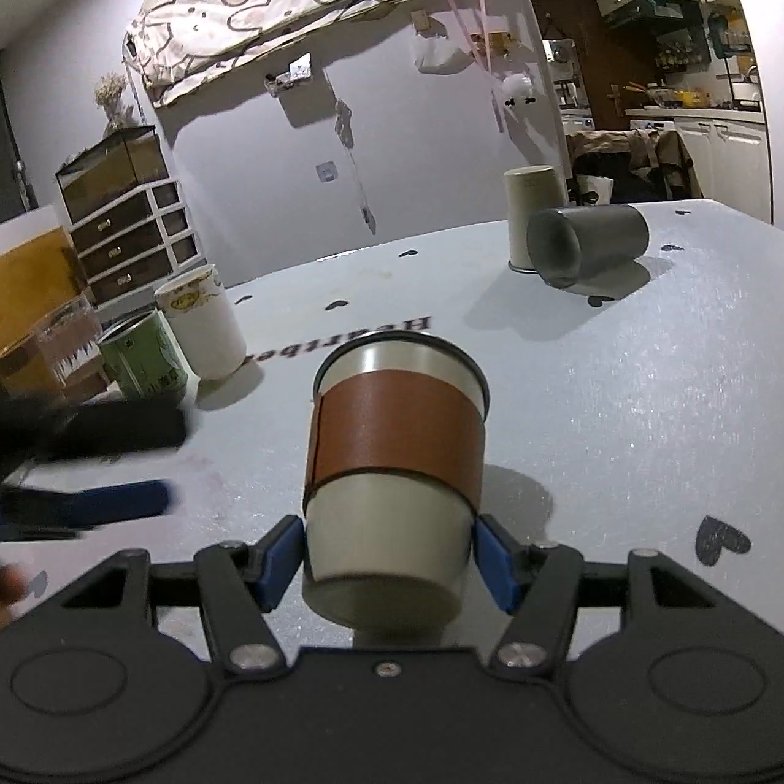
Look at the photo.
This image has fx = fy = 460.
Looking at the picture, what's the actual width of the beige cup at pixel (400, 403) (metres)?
That'd be about 0.05 metres.
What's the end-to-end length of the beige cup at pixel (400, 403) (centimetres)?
Estimated 10 centimetres.
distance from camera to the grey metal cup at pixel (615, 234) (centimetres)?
The grey metal cup at pixel (615, 234) sits about 35 centimetres away.
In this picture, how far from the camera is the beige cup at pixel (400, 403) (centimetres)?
It's roughly 13 centimetres from the lens.
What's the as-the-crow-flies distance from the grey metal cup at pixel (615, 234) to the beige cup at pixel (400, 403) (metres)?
Approximately 0.34 metres.
